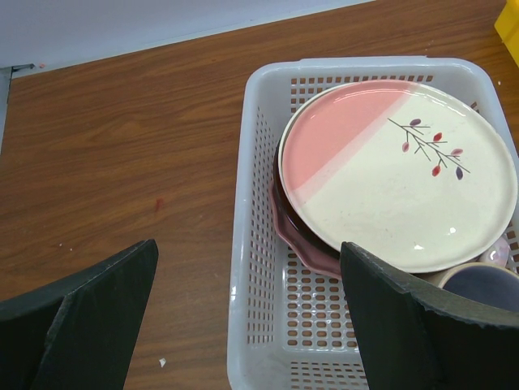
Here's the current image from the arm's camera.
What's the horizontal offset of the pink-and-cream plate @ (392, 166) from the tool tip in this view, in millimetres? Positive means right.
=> 130
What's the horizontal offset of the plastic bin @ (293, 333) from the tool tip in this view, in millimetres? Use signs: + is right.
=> 40
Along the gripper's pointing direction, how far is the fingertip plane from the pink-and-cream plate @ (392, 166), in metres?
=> 0.140
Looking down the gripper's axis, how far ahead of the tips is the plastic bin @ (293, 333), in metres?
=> 0.038
